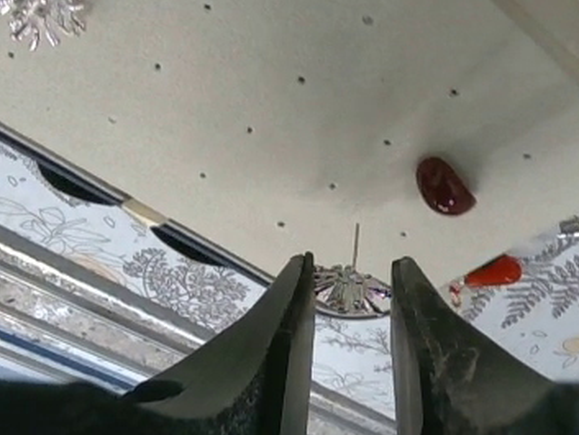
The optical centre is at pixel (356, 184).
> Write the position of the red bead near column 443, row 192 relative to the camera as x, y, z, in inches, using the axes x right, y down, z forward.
0.8, 0.1, 6.1
